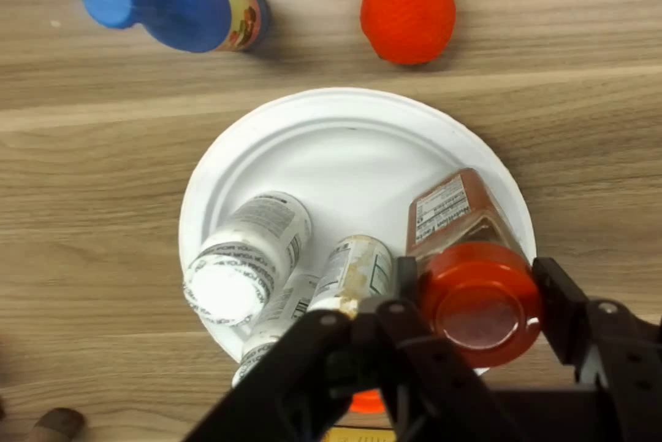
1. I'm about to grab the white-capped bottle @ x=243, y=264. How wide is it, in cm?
Approximately 4.2 centimetres
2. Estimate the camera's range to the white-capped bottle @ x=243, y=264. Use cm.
Approximately 20.6 centimetres
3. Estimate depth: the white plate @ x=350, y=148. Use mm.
Approximately 261 millimetres
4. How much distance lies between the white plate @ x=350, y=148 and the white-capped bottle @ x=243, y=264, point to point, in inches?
Approximately 3.7 inches
